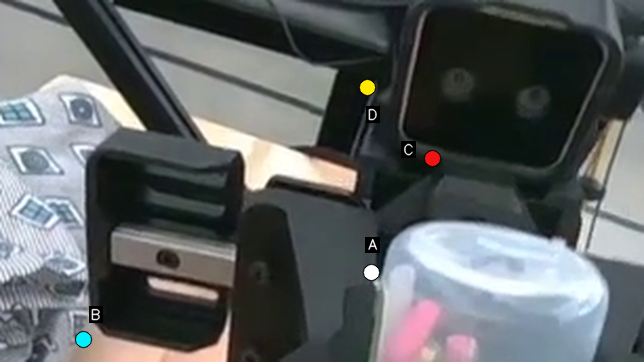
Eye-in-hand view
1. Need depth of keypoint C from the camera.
around 182 mm
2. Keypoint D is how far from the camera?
around 761 mm
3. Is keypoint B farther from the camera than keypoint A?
yes
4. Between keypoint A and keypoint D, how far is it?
around 633 mm
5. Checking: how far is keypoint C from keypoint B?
around 277 mm
